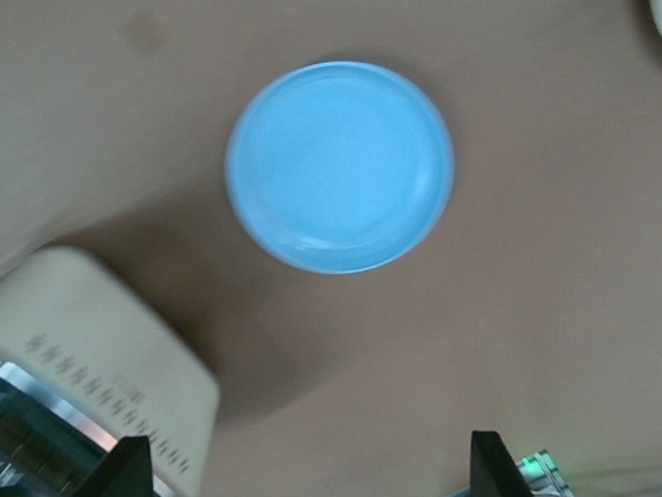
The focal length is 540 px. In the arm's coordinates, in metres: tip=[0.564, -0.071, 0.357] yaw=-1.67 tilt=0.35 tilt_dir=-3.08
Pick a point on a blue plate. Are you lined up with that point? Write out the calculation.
Blue plate: at (340, 169)
Where the gripper would land: (312, 143)
Error right in the image ~ 0.024 m
Error up in the image ~ -0.026 m
Image right, in the arm's axes = (cos(yaw), sin(yaw)) = (cos(-1.67), sin(-1.67)) = (-0.099, -0.995)
Image up, in the arm's axes = (-sin(yaw), cos(yaw)) = (0.995, -0.099)
Move = error right * image right + error up * image up = 0.024 * (-0.099, -0.995) + (-0.026) * (0.995, -0.099) = (-0.028, -0.021) m
New position = tip + move = (0.564, -0.071) + (-0.028, -0.021) = (0.536, -0.092) m
Distance to move = sqrt((-0.028)**2 + (-0.021)**2) = 0.035 m
Lined up (within 0.02 m)? 0.035 >= 0.02, so no
